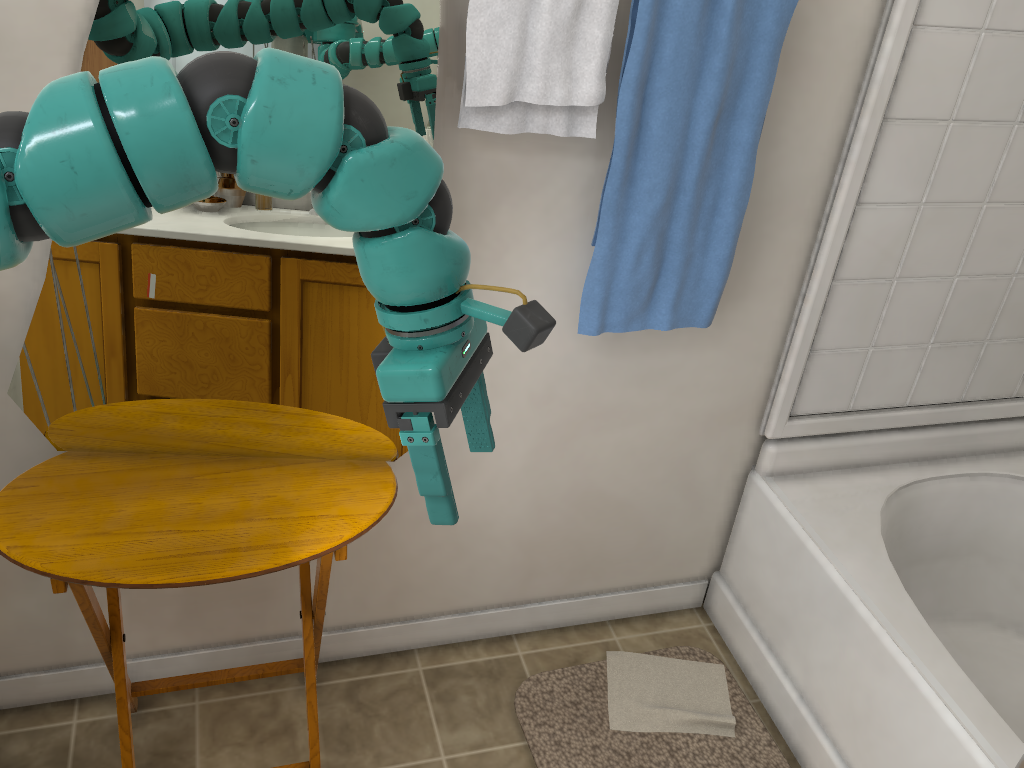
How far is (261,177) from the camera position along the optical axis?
560 millimetres

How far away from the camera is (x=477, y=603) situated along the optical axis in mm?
2069

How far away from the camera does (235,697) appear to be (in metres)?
1.92

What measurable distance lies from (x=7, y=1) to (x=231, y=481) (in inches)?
28.88

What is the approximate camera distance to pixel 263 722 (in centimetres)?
187.4

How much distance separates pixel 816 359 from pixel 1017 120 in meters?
0.57

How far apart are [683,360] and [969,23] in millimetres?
770

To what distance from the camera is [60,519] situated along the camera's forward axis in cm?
136.1

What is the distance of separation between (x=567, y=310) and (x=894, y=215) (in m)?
0.66

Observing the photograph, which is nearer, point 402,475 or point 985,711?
point 985,711

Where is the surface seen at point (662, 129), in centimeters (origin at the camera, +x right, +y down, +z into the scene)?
(23.7, -40.1, 147.0)

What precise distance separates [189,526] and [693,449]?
1069mm

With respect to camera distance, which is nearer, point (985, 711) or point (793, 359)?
point (985, 711)

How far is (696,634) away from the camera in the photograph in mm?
2203

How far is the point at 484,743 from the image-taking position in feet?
6.19

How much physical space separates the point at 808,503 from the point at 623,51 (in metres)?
1.03

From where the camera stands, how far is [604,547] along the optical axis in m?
2.09

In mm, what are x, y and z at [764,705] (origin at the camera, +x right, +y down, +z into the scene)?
(552, 703, 2040)

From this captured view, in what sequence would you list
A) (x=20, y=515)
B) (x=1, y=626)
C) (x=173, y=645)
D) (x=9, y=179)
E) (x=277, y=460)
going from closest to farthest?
(x=9, y=179)
(x=20, y=515)
(x=277, y=460)
(x=1, y=626)
(x=173, y=645)

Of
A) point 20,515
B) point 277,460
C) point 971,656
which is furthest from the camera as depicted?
point 971,656

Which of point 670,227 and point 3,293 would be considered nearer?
point 3,293

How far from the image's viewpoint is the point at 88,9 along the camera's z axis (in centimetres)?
124.4

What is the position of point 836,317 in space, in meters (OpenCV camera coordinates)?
(0.655, -0.134, 1.883)
